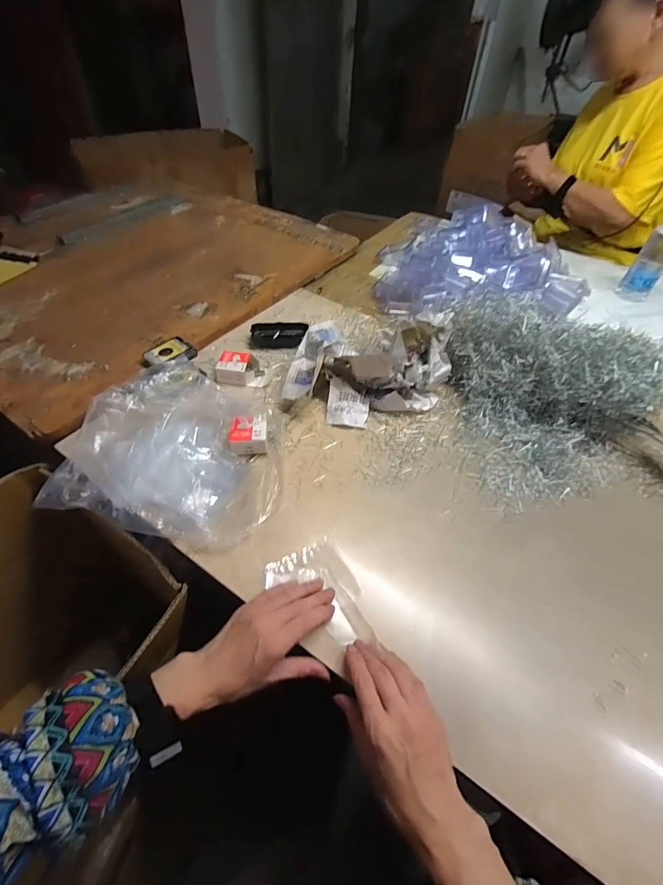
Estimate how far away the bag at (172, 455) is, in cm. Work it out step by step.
Edges: (58, 444), (278, 503)
True size ≈ 32.4 cm
Size in pixels = √((278 - 58)² + (503 - 444)²) = 228 px
Focal length ≈ 400 px
Distance = focal length × true size / size in pixels = 400 × 32.4 / 228 = 56.8 cm
